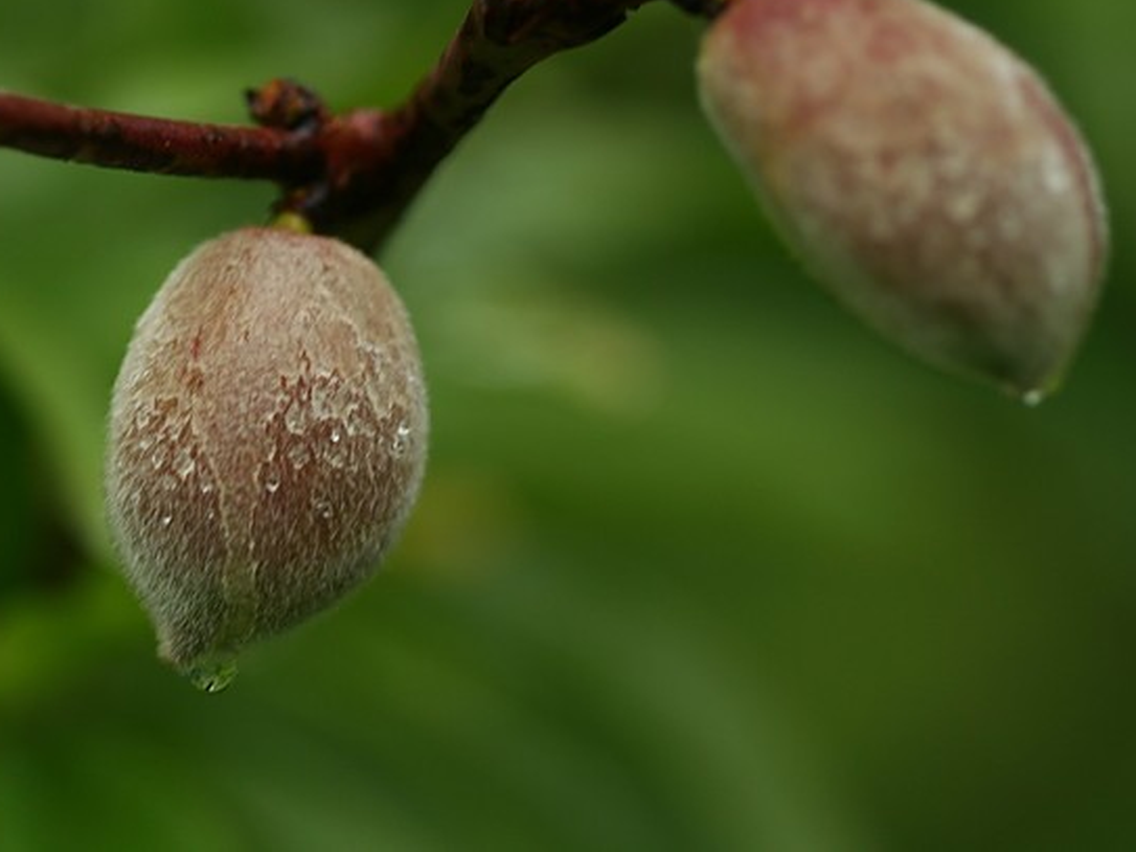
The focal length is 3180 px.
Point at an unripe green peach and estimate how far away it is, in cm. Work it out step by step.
Pixel: (262, 442)
Edges: (199, 681), (312, 237)
Apparent span = √((312 - 199)² + (681 - 237)²) = 458 px
Real span ≈ 2.7 cm
Depth = focal length × real span / apparent span = 3180 × 2.7 / 458 = 18.7 cm
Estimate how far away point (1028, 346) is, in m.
0.178
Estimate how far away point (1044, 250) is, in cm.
17.7
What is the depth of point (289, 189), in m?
0.202
